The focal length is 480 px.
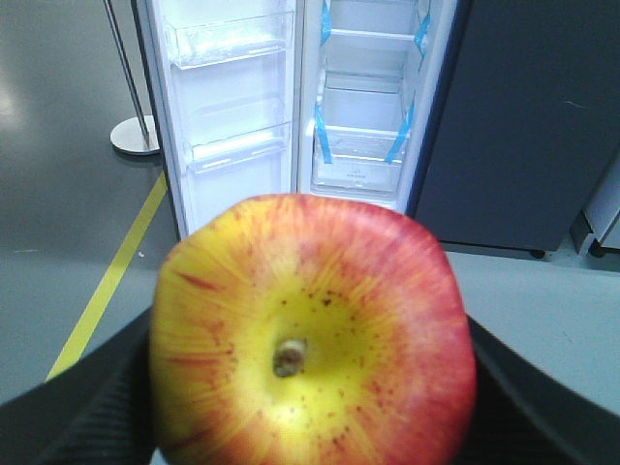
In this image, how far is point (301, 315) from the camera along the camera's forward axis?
92 mm

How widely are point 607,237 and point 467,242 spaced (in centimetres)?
42.2

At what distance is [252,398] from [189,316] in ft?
0.062

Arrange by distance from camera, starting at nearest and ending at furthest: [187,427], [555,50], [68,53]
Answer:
1. [187,427]
2. [555,50]
3. [68,53]

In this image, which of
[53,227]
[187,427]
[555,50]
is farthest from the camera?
[53,227]

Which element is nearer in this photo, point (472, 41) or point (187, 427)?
point (187, 427)

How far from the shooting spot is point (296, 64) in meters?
1.197

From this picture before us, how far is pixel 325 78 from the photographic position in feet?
5.647

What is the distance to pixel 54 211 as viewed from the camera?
1.666 m

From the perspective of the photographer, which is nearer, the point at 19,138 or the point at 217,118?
the point at 217,118

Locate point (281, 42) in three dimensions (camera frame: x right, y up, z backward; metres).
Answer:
(-0.063, 0.407, -1.110)

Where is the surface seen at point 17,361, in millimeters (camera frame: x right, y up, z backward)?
(-745, -370, -1237)

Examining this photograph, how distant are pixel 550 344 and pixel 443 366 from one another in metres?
1.445

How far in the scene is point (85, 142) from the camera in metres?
1.986

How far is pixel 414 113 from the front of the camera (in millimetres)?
1423

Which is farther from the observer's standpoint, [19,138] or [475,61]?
[19,138]

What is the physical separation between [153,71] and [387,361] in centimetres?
106.9

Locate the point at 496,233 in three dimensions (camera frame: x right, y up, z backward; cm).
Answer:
(59.7, -5.2, -152.4)

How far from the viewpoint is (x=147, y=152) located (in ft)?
6.266

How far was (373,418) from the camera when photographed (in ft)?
0.279

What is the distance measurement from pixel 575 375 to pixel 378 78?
113.6 centimetres

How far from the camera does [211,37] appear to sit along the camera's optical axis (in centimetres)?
99.7

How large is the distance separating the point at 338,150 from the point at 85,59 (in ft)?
5.769
